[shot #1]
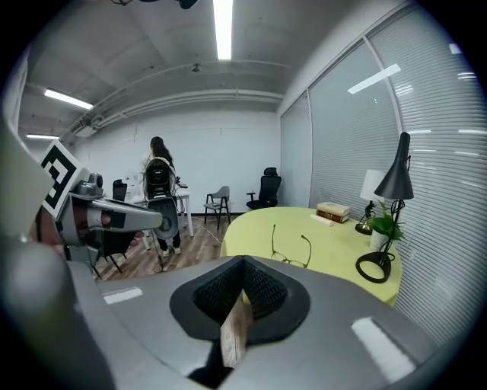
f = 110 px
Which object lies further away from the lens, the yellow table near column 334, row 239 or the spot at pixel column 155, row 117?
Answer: the spot at pixel column 155, row 117
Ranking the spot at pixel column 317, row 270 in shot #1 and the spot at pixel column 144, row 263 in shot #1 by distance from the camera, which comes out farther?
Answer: the spot at pixel column 144, row 263 in shot #1
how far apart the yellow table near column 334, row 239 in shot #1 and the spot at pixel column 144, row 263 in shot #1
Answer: around 2.006 m
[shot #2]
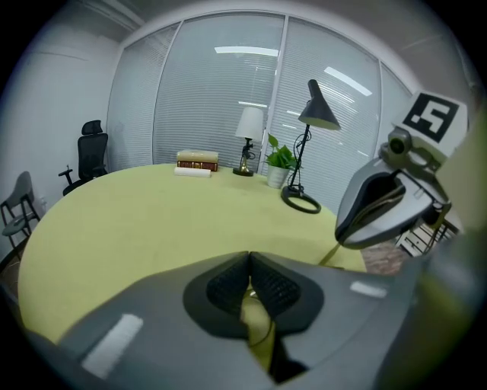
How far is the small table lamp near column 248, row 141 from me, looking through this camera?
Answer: around 0.651 m
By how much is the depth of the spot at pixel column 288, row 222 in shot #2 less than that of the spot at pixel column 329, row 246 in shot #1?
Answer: 0.170 m
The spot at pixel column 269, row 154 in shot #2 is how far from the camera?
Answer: around 0.902 m
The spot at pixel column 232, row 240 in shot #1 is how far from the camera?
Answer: around 0.540 m
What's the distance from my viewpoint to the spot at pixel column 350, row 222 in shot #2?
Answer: around 0.093 m
